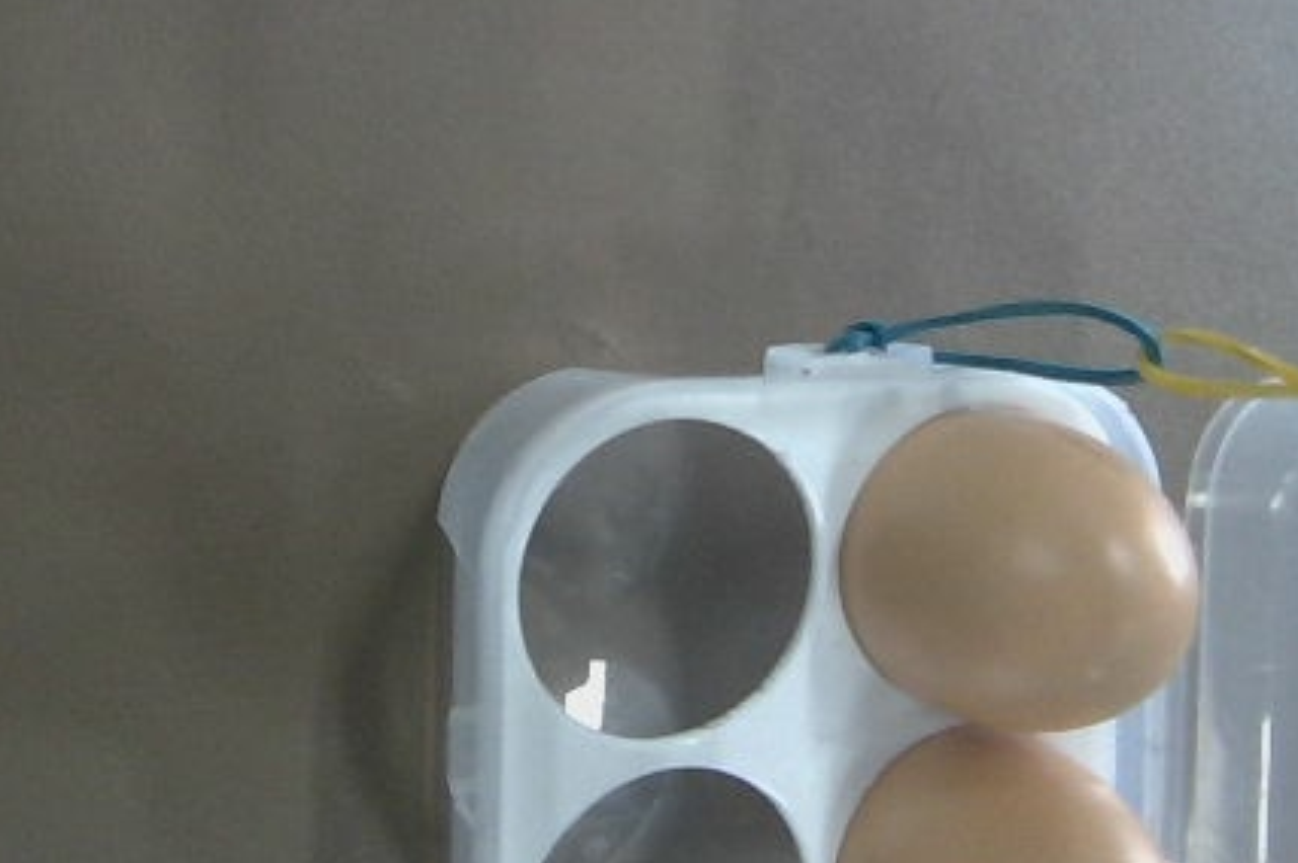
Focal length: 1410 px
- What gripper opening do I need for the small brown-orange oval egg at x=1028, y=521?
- 44 millimetres.
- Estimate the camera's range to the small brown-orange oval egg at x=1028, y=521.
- 179 millimetres.
